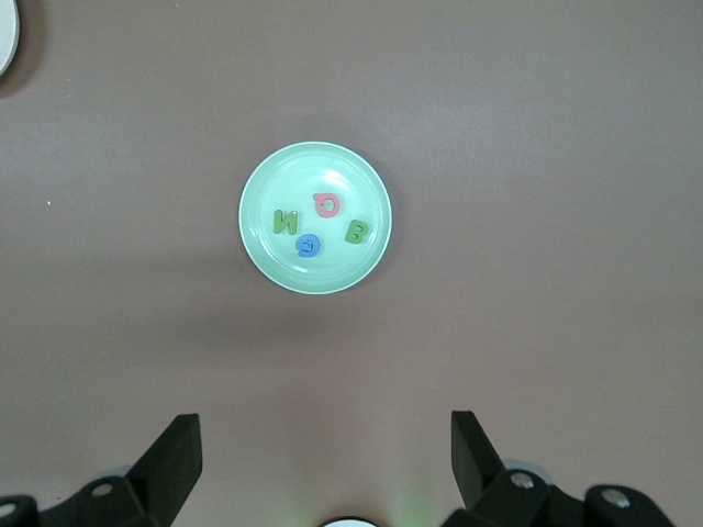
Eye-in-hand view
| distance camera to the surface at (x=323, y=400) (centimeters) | 63 |
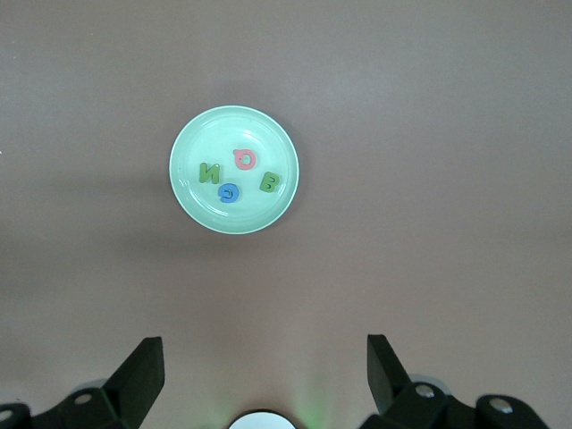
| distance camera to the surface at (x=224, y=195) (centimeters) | 56 |
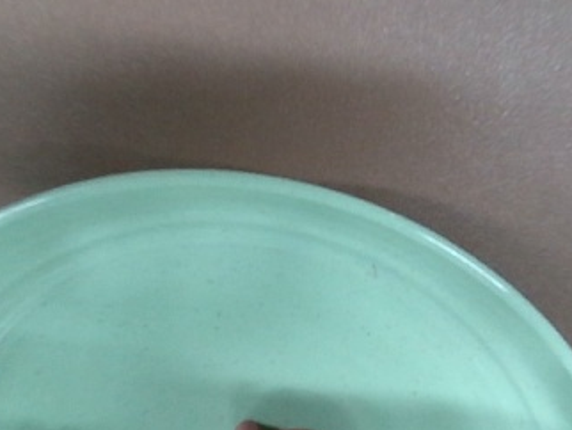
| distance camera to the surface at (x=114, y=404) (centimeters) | 17 |
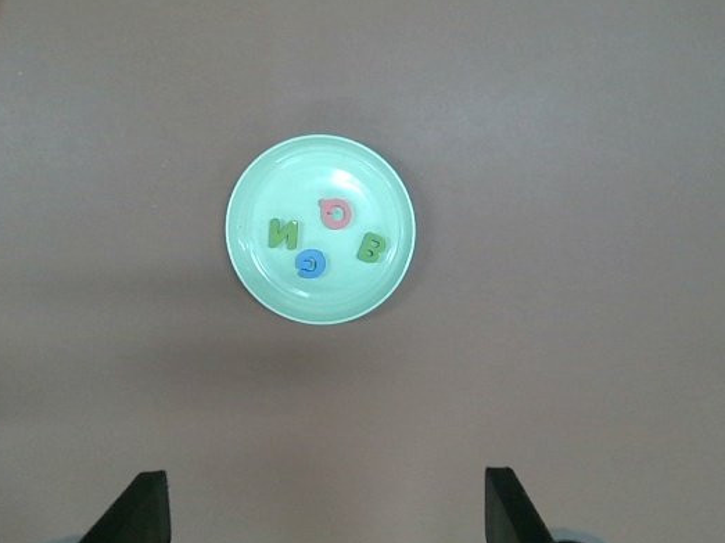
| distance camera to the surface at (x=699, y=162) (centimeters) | 56 |
